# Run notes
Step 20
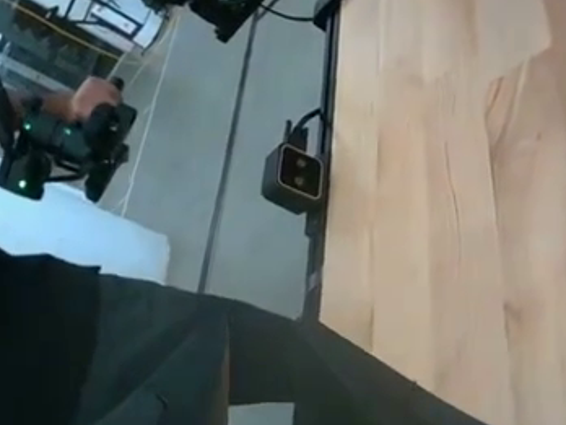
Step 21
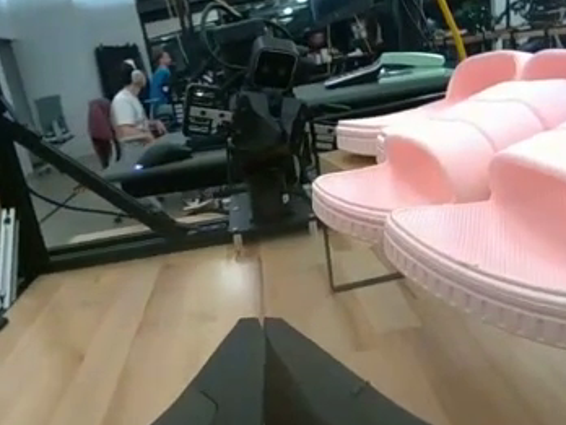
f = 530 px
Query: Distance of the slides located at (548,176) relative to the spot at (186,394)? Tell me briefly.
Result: I get 16cm.
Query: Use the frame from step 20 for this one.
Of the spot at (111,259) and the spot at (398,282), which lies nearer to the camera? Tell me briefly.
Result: The closer one is the spot at (398,282).
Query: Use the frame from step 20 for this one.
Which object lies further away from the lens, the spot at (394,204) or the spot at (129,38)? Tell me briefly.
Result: The spot at (129,38), it's more distant.
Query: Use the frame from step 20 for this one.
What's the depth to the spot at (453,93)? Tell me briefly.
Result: Roughly 39cm from the viewpoint.
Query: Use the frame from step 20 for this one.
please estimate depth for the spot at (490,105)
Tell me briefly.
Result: I'd say 36cm.
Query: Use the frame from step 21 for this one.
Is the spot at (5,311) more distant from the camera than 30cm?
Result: Yes.
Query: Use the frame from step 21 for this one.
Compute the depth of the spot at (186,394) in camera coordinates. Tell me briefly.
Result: It's 7cm away.
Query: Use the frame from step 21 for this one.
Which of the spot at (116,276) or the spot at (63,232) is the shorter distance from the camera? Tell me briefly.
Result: That would be the spot at (116,276).
